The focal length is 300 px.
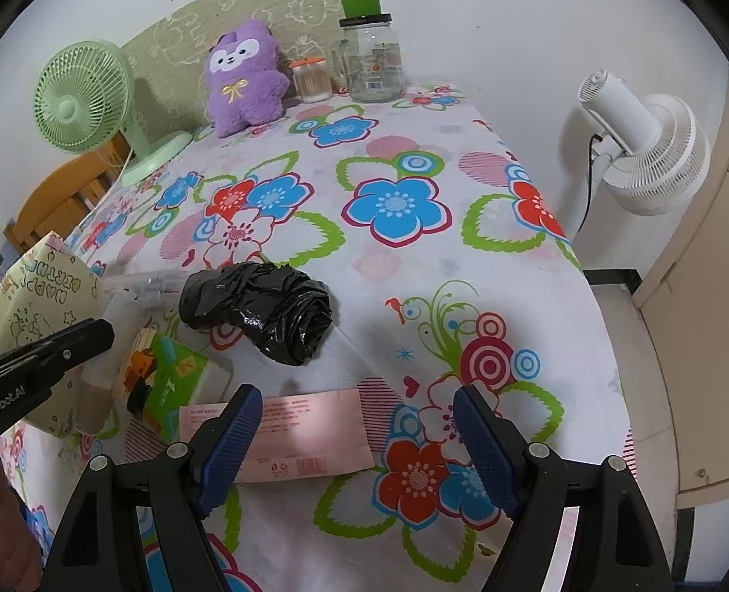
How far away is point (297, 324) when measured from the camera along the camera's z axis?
13.8 centimetres

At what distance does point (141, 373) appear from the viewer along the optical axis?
0.449 ft

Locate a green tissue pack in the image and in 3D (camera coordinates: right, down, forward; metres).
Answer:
[170,375], at (-0.106, 0.042, 0.133)

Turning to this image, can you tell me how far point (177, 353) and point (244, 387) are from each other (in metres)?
0.068

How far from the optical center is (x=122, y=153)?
0.477m

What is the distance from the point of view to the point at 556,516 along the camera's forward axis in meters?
0.042

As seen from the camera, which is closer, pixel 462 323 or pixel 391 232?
pixel 462 323

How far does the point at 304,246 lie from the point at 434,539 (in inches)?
7.62

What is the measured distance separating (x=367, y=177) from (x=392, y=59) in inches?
9.59

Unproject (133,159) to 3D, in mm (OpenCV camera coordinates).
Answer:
(-474, -292, 434)

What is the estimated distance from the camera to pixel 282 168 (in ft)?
0.937

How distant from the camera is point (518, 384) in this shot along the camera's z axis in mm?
130

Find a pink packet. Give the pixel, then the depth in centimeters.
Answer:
[306,435], 12.2 centimeters

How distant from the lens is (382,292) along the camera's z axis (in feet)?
0.571

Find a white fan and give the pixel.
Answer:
(645,142)

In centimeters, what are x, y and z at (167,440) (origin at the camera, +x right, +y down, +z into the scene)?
(-10.0, 7.2, 11.5)

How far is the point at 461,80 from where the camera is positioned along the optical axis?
17.38 inches

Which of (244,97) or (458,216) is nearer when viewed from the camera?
(458,216)

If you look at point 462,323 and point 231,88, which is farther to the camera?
point 231,88

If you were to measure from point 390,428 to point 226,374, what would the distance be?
0.093 metres
